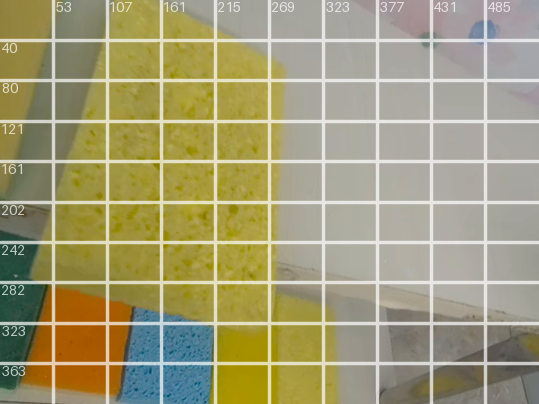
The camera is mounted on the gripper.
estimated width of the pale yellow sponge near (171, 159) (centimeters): 7.5
